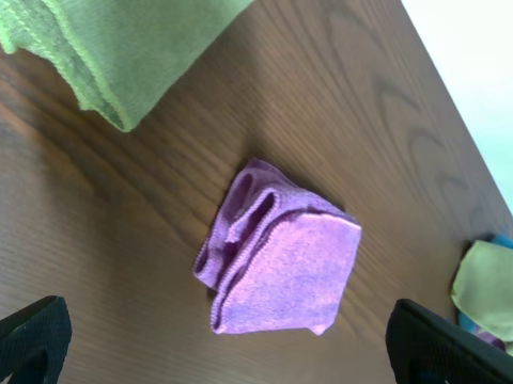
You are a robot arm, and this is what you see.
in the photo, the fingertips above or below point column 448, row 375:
above
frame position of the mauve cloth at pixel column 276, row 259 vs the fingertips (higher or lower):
higher
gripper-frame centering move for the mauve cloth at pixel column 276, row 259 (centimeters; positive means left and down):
-4.0, 9.0
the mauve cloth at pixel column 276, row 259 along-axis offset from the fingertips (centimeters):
14.4
